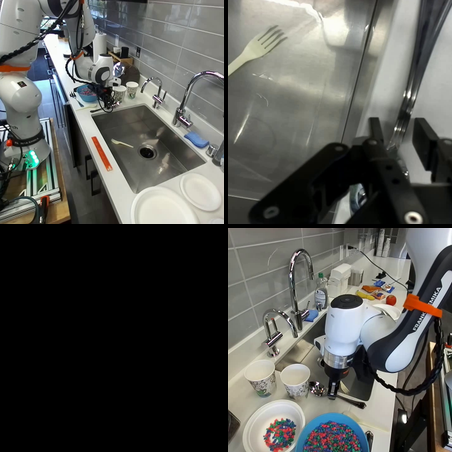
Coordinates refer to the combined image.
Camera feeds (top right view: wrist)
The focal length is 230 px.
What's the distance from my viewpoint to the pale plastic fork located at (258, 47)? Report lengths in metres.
0.320
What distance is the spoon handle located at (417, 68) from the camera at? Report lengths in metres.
0.152
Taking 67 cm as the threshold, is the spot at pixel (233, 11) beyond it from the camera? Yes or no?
no
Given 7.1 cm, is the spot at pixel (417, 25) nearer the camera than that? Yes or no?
no
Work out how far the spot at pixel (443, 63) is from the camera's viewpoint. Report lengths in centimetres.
15.2
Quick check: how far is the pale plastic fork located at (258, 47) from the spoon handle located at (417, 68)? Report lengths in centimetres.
24.1
